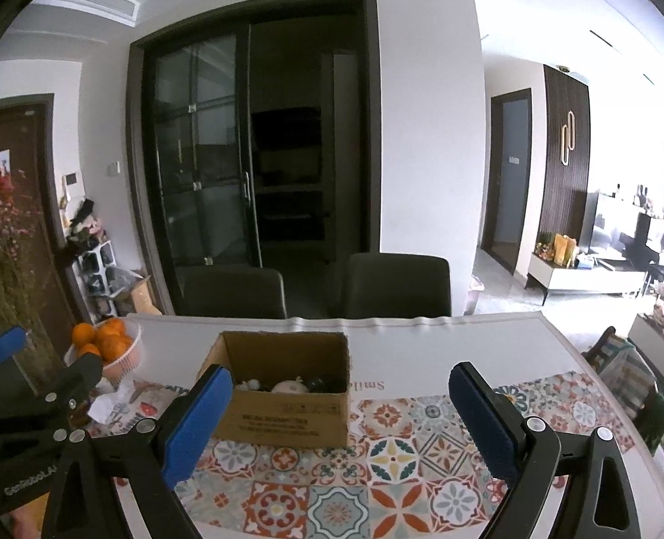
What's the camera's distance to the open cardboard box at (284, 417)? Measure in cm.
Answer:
Around 36.8 cm.
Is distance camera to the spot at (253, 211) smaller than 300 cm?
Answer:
Yes
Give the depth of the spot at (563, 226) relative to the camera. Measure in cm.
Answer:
About 213.3 cm from the camera.
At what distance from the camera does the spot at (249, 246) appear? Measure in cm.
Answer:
Roughly 170.2 cm.
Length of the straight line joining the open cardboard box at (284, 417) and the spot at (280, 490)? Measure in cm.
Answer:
Estimated: 13.1 cm.
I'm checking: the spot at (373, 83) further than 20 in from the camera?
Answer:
Yes
